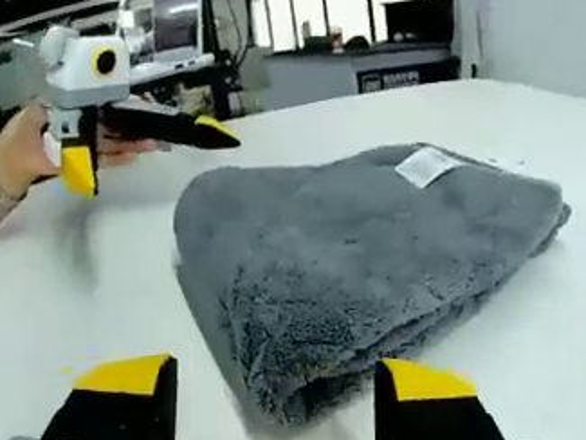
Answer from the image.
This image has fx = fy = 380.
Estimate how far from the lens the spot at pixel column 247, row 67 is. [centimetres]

554.9 cm

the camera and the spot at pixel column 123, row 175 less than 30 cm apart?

no

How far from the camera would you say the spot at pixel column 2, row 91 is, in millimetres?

4421 mm

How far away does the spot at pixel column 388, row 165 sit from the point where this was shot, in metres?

0.279 m

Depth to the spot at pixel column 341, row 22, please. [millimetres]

4419 mm

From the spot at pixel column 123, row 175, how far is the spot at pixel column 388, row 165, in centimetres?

36.8 cm

